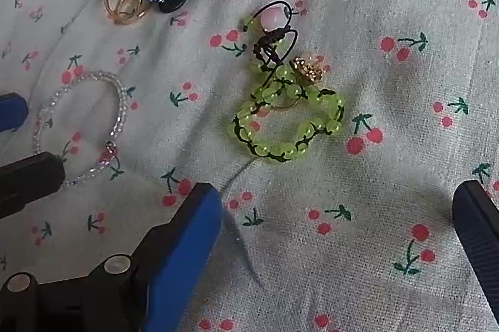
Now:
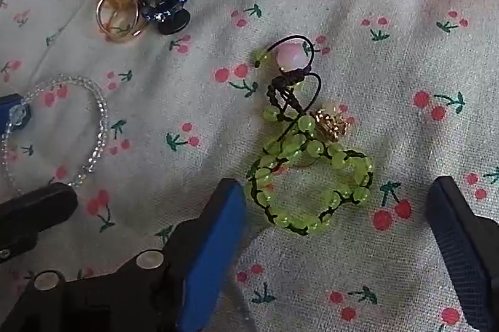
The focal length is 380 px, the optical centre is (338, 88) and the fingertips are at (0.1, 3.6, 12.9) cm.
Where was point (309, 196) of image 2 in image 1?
[289, 131]
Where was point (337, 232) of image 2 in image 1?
[316, 158]
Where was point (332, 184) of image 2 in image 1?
[308, 118]
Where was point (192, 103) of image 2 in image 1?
[191, 66]
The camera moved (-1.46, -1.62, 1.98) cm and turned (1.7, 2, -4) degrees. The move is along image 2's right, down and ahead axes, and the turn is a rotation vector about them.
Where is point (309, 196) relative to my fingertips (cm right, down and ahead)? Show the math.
In image 1: (289, 131)
Lens distortion: small
Corrected for the turn = (289, 131) rotated by (-1.7, -2, 4) degrees = (272, 139)
Disparity in y = 139 - 196 = -57 px
Pixels from centre = 139 - 88 = 51 px
Depth = (focal length * move down - pixels from centre * move ahead) / disparity = (380 * (-1.62) - 51 * 1.98) / (-57) = (-615.6 - 100.98) / (-57) = -716.58 / (-57) = 12.6 cm
Right of the camera = (x - centre x) * depth / focal length = (309 - 338) * 12.6 / 380 = -1.0 cm
Down from the camera = (y - centre y) * depth / focal length = (196 - 88) * 12.6 / 380 = 3.6 cm
Offset = (right, down, depth) - fingertips = (-1.0, 3.6, 12.6) - (0.1, 3.6, 12.9) = (-1.1, 0.0, -0.3) cm
Would closing now pinch that exact spot? yes
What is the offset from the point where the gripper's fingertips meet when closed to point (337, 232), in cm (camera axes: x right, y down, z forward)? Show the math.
In image 1: (316, 158)
Lens distortion: too large to triangulate
Depth by eye ~ 11.3 cm
Right of the camera ~ 0.0 cm
Down from the camera ~ 4.5 cm
Offset = (right, down, depth) - fingertips = (0.0, 4.5, 11.3) - (0.1, 3.6, 12.9) = (-0.1, 0.9, -1.6) cm
Would closing now pinch that exact spot? yes
